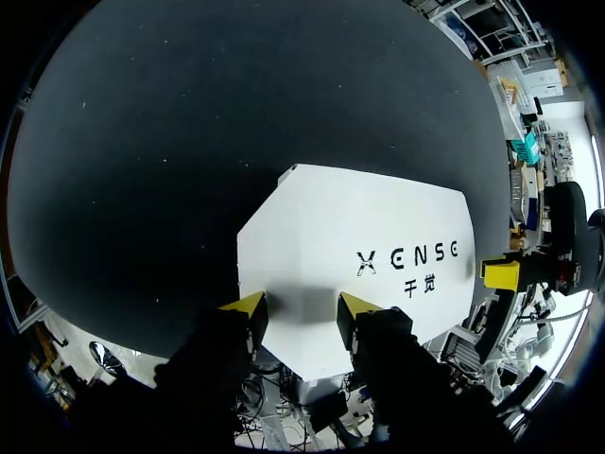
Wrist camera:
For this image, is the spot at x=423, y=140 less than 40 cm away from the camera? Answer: yep
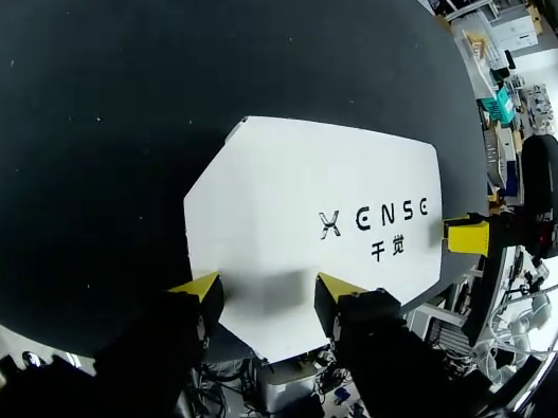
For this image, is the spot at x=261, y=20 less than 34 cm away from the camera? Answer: yep
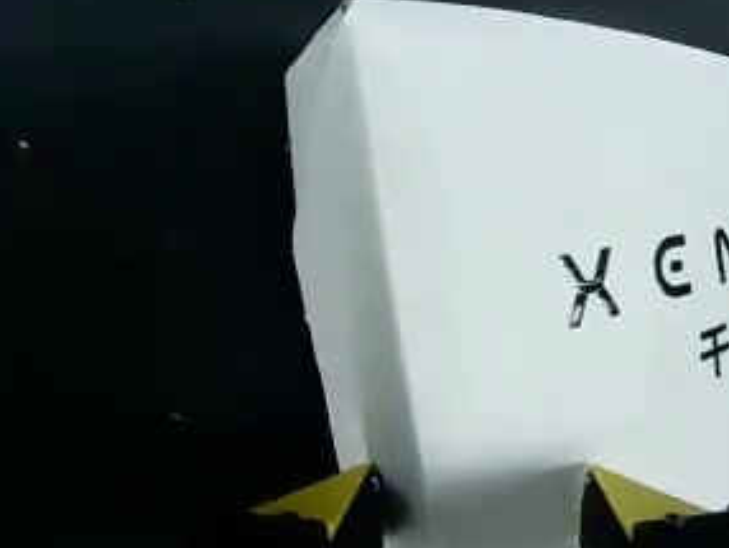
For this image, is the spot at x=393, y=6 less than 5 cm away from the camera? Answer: nope
